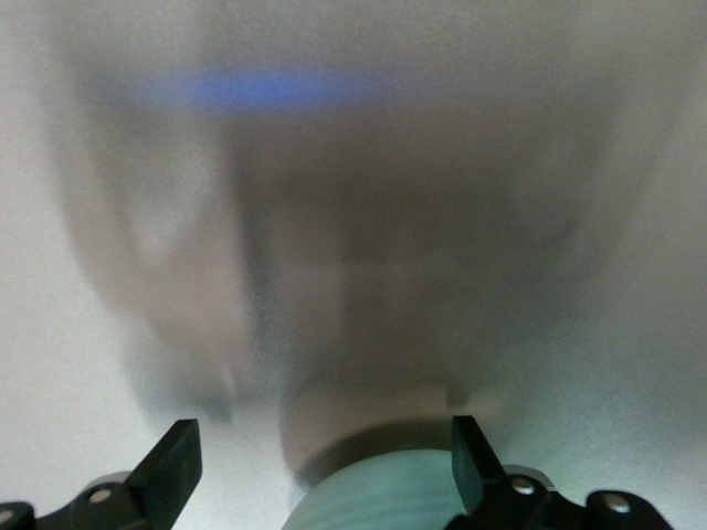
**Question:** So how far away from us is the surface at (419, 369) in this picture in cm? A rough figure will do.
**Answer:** 16

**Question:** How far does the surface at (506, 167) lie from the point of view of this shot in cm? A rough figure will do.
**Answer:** 11

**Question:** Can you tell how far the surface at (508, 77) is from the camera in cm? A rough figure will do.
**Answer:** 10

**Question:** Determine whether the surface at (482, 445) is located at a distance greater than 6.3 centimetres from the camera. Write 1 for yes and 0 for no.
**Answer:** 1

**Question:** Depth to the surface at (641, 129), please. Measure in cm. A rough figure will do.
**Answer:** 11

